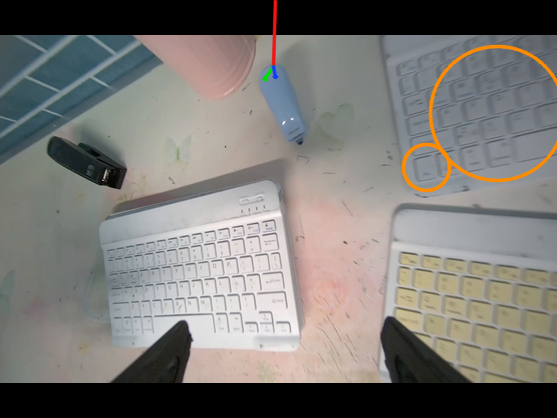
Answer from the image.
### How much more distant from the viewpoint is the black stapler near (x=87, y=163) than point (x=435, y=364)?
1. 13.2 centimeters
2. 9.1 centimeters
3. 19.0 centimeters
3

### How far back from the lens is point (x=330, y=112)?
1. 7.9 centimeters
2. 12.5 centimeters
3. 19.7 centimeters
3

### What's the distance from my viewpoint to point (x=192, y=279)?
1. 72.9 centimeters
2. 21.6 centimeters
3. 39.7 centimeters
2

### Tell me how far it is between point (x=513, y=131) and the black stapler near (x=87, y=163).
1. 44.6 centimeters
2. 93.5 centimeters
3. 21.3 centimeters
1

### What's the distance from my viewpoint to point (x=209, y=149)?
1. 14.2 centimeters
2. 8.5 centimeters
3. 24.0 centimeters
3

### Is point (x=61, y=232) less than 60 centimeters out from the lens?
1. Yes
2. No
1

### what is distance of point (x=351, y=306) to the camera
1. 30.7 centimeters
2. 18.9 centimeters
2

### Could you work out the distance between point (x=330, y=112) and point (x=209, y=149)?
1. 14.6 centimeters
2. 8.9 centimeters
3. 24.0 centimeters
1

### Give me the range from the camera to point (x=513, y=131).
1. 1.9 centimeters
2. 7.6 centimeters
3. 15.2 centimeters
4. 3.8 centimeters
3

